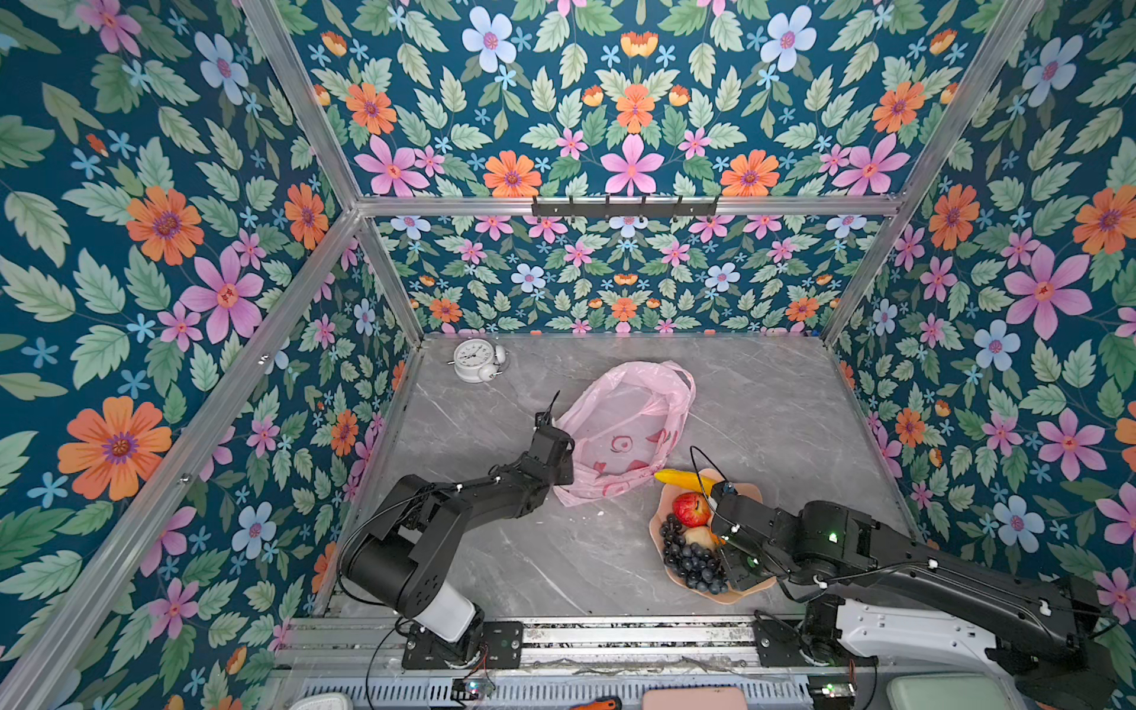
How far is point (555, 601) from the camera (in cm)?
80.7
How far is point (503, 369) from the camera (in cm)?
112.8
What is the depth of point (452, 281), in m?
1.129
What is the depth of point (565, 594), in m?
0.811
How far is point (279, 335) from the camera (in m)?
0.712
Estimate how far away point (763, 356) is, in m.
1.192
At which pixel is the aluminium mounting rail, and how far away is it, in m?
(553, 645), 0.767 m
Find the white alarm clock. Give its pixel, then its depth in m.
(475, 360), 1.119 m
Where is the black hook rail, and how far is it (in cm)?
(607, 210), 94.0 cm
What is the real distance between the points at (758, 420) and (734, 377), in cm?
13.5
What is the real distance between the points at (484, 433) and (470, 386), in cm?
15.5
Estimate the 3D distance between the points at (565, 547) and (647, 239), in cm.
71.8
